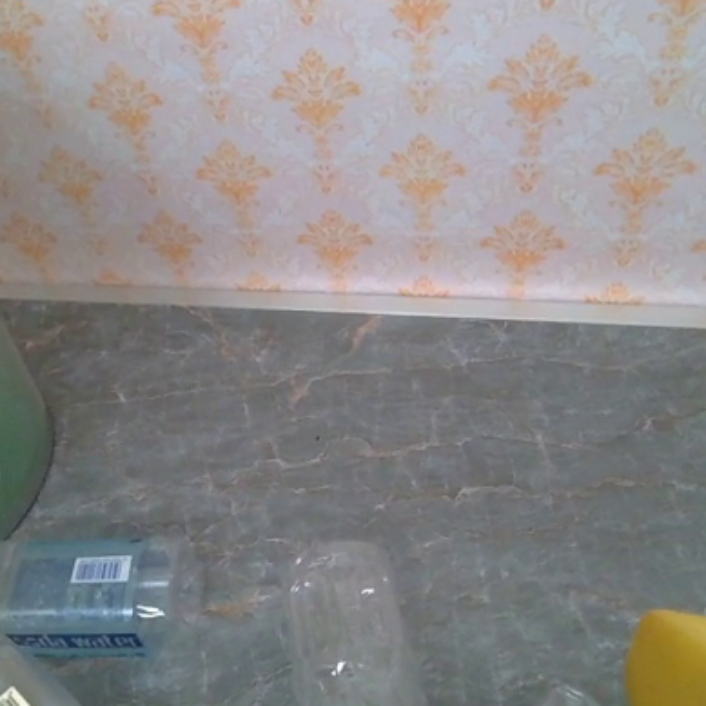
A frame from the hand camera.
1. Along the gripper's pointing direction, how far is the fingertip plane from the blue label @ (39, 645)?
21.5 cm
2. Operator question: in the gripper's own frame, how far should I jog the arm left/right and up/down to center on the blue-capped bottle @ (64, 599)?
11.0 cm left, then 19.8 cm down
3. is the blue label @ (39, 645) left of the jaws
yes
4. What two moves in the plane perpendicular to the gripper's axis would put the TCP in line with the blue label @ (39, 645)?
12.7 cm left, then 22.9 cm down
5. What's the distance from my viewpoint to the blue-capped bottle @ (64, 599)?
37.5 cm
